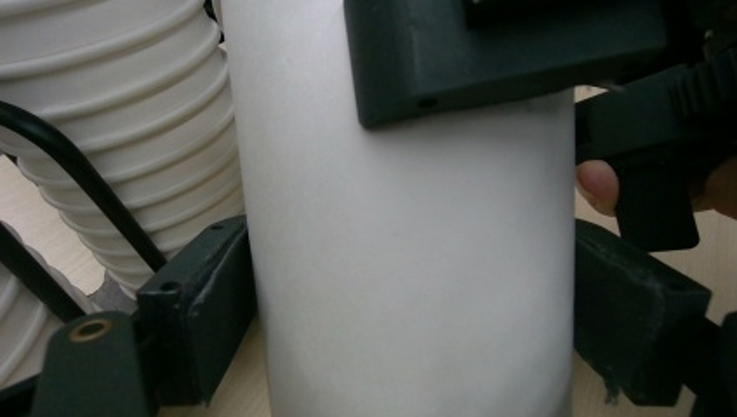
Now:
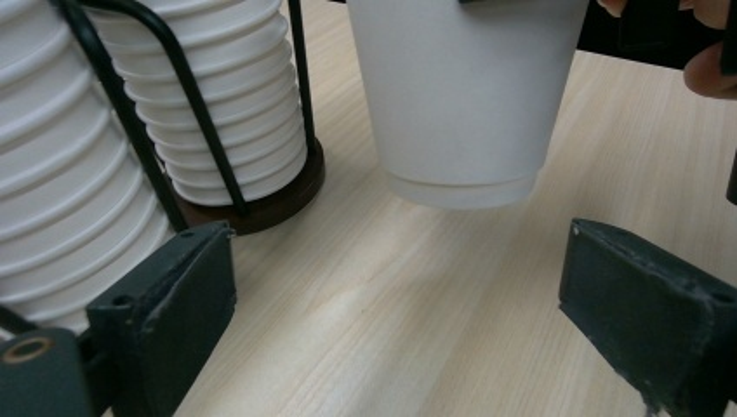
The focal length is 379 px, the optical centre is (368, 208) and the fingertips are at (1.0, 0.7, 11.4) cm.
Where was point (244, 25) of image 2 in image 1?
[170, 117]
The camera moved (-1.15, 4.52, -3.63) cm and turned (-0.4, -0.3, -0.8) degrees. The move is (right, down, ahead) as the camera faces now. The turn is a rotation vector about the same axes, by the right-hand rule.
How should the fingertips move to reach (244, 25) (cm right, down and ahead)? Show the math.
Match in image 1: (170, 117)
Lens distortion: small
Corrected for the turn = (170, 117) rotated by (0.4, 0.3, 0.8) degrees = (173, 112)
Disparity in y = 112 - 25 = 87 px
Pixels from centre = 112 - 208 = -96 px
Depth = (focal length * move down - pixels from centre * move ahead) / disparity = (379 * 4.52 - (-96) * (-3.63)) / 87 = (1713.08 - 348.48) / 87 = 1364.6 / 87 = 15.7 cm
Right of the camera = (x - centre x) * depth / focal length = (244 - 368) * 15.7 / 379 = -5.1 cm
Down from the camera = (y - centre y) * depth / focal length = (25 - 208) * 15.7 / 379 = -7.6 cm
From the fingertips = (right, down, depth) - fingertips = (-5.1, -7.6, 15.7) - (1.0, 0.7, 11.4) = (-6.1, -8.3, 4.3) cm
Between the fingers? no
